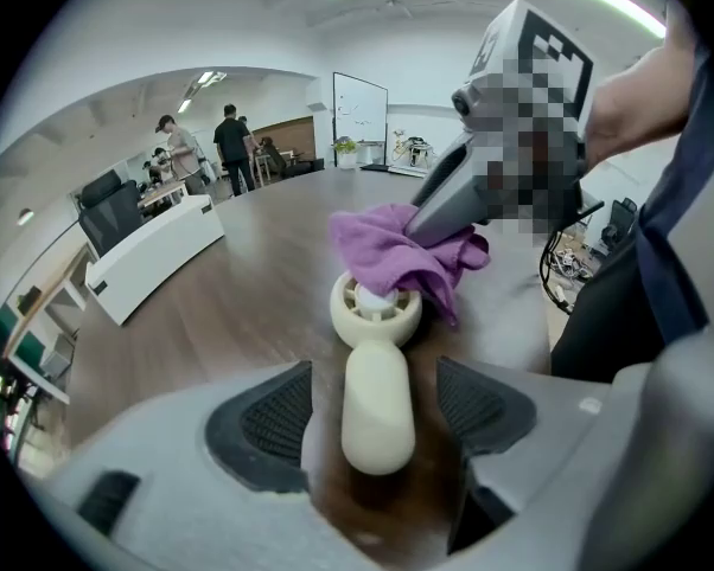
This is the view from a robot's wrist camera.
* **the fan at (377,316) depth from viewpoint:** 12.5 cm
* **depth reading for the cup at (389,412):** not visible
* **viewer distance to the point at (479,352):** 13.2 cm
